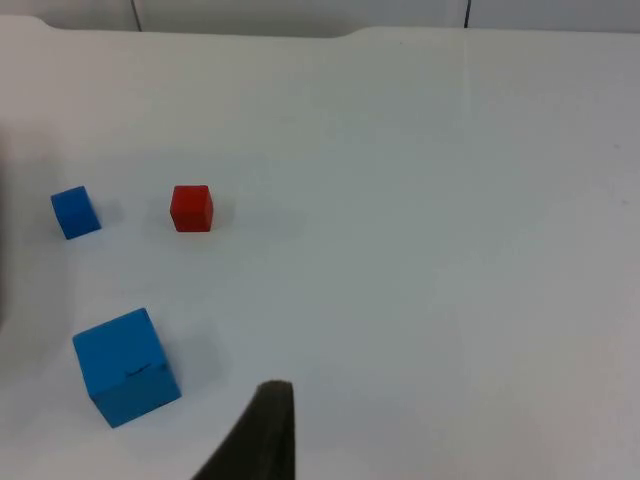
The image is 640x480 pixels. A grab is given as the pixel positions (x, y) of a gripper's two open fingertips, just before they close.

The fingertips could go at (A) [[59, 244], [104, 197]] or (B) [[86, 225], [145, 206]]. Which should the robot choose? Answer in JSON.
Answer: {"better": "A", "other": "finger_hits_object"}

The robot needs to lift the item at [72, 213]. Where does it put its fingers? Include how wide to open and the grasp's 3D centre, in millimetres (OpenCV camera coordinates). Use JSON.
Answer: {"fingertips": [[48, 228], [108, 209]], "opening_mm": 51, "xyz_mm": [-206, -33, 527]}

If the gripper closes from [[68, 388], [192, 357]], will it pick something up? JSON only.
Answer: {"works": true}

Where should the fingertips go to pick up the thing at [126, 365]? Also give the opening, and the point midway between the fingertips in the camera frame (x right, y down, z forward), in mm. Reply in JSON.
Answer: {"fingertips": [[77, 396], [182, 350]], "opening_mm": 72, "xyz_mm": [-127, 79, 416]}

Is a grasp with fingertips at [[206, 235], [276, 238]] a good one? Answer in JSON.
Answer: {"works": false, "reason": "finger_hits_object"}

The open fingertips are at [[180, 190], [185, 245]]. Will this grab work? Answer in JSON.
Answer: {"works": true}

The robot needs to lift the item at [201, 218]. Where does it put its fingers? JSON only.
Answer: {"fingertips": [[165, 216], [224, 214]]}

